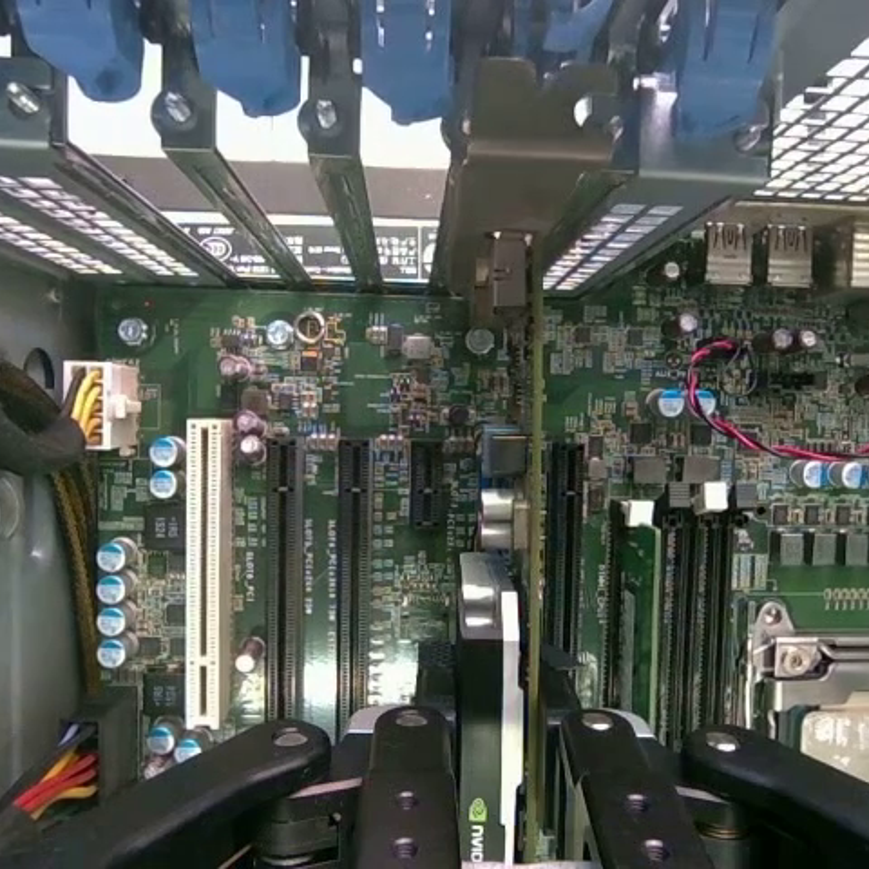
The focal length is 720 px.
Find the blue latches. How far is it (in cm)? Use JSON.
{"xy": [243, 46], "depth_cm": 8.6}
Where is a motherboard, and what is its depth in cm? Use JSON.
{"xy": [370, 362], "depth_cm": 20.9}
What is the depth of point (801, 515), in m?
0.219
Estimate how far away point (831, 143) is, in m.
0.142
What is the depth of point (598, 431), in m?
0.215
